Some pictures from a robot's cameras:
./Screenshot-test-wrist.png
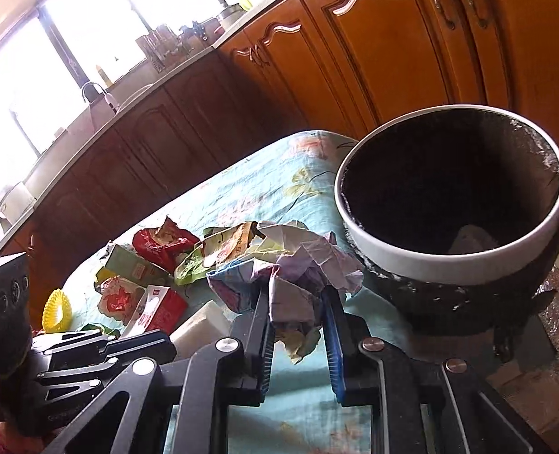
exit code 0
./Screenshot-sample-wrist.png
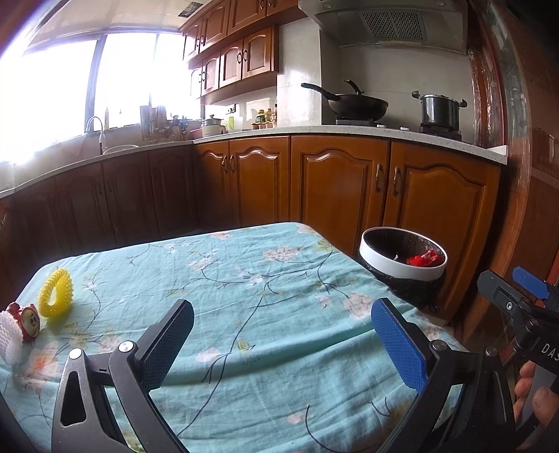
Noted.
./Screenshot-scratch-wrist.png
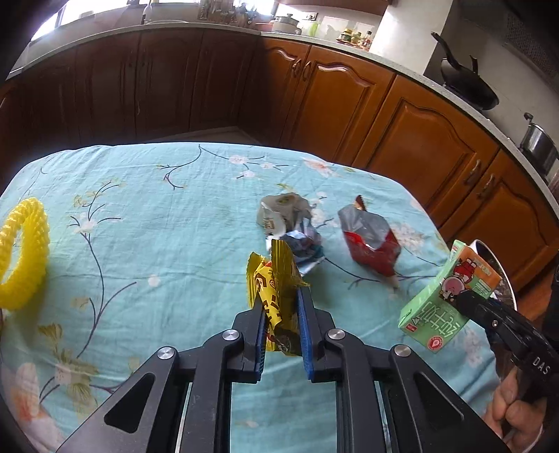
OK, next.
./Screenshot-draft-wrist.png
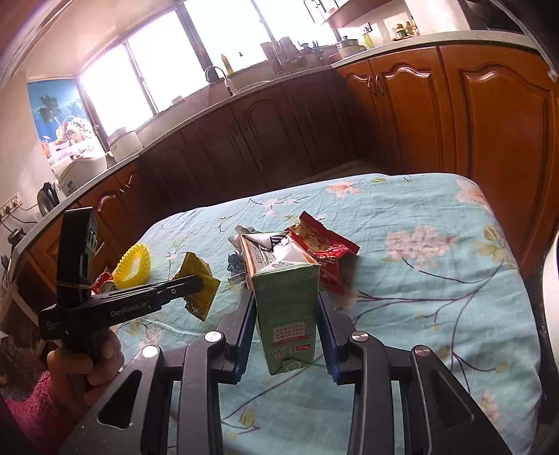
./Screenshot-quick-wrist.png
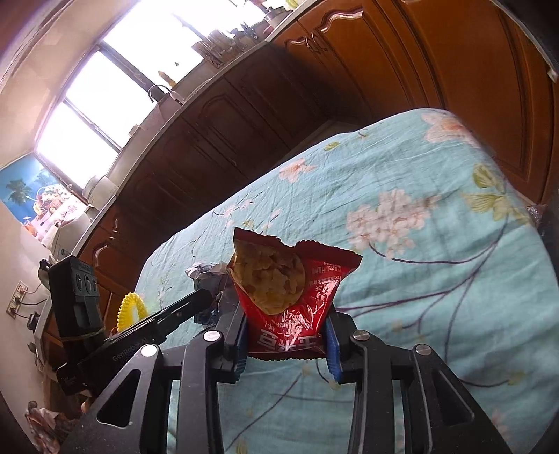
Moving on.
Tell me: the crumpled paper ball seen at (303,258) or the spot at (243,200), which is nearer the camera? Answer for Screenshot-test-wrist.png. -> crumpled paper ball seen at (303,258)
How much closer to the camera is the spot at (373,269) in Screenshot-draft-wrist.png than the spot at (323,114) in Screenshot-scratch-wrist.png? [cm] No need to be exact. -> 68
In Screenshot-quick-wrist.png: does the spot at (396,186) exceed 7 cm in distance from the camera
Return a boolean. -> true
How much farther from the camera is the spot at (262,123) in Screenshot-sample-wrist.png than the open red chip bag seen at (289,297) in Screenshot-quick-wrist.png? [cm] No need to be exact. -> 136
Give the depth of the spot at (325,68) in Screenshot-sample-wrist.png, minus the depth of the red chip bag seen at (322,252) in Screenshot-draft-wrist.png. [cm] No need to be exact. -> 77
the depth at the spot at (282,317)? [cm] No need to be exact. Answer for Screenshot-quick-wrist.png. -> 9
